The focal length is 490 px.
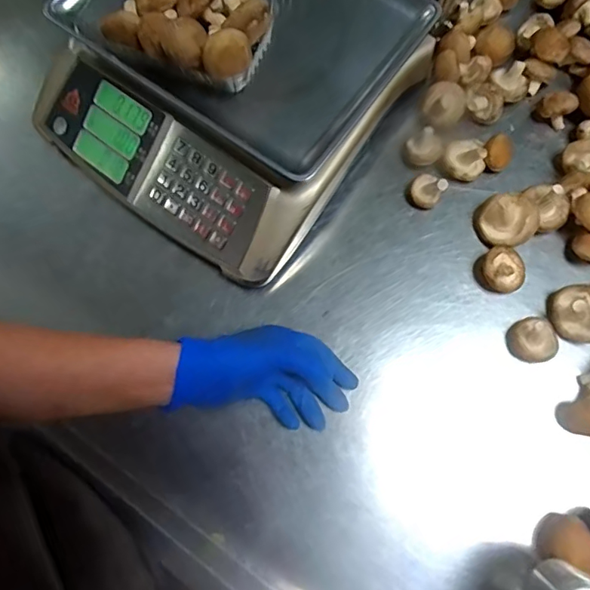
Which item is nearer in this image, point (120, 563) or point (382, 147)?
point (120, 563)

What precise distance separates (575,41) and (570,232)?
235mm

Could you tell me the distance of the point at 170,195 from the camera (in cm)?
52.7

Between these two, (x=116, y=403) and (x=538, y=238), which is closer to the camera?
(x=116, y=403)

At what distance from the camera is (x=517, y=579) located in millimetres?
460

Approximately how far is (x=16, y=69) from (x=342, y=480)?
1577 millimetres

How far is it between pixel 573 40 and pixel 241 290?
49.3 cm

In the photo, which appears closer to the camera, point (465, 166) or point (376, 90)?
point (376, 90)

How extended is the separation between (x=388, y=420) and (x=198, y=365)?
0.198 meters

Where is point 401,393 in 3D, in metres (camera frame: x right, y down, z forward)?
(0.108, 0.097, 0.503)

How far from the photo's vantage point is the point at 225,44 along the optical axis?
403 millimetres

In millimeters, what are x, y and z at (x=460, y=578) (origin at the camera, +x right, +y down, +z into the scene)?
(151, 253, 468)

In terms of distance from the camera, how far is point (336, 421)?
49.4 cm

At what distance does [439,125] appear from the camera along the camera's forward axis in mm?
555

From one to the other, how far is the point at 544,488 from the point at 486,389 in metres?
0.102

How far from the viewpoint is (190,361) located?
426mm

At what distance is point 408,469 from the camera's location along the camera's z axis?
0.490 m

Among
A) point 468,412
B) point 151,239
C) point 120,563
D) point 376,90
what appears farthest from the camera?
point 151,239

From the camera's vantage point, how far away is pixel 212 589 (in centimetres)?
45.9

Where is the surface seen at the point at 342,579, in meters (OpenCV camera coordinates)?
(0.045, 0.254, 0.475)

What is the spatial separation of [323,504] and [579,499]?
24.4 centimetres

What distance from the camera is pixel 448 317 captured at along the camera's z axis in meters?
0.515

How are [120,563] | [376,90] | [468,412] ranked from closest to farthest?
[120,563] → [376,90] → [468,412]
